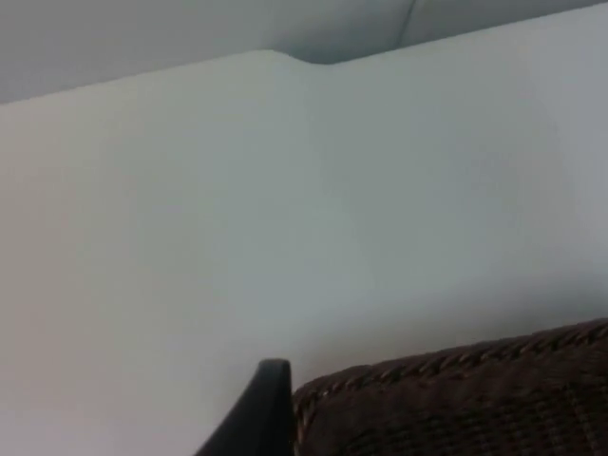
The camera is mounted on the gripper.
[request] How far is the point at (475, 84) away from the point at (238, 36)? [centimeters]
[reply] 19.8 cm
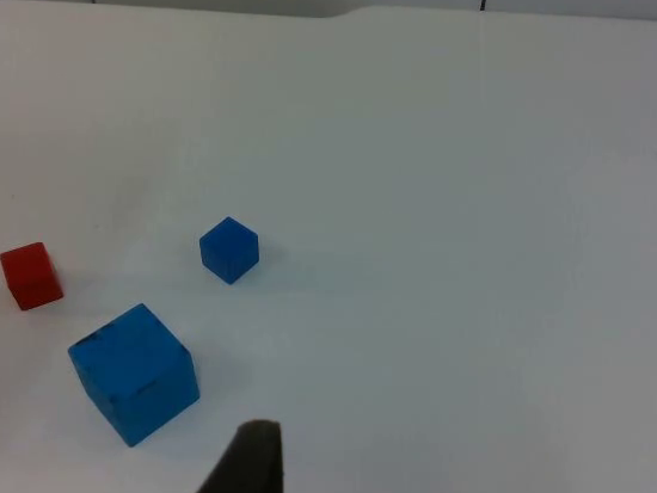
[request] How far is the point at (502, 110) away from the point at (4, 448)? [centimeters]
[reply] 46.2 cm
